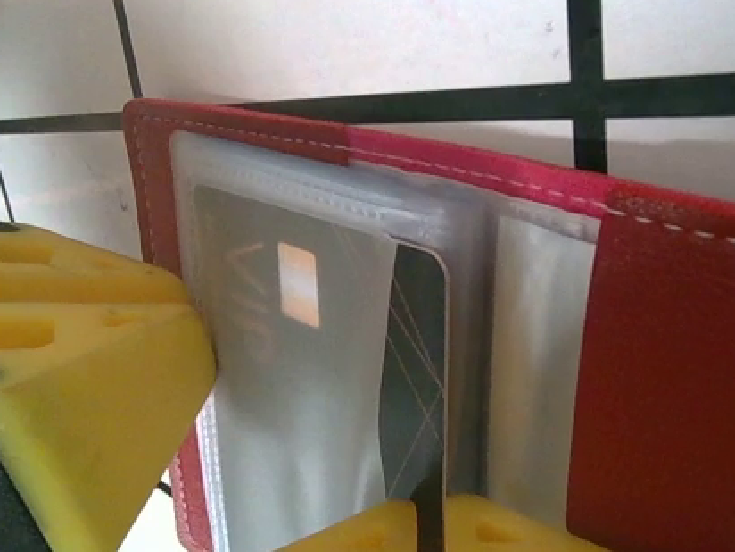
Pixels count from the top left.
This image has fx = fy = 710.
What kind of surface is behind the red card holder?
White tiles with dark lines
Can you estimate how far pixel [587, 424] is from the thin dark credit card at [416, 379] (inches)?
0.9
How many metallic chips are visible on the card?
Just one
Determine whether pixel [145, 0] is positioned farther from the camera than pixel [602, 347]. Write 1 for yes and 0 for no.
1
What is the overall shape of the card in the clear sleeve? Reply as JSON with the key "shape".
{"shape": "rounded rectangle"}
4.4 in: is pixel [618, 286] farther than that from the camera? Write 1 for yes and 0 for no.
0
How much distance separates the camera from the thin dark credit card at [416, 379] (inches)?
3.6
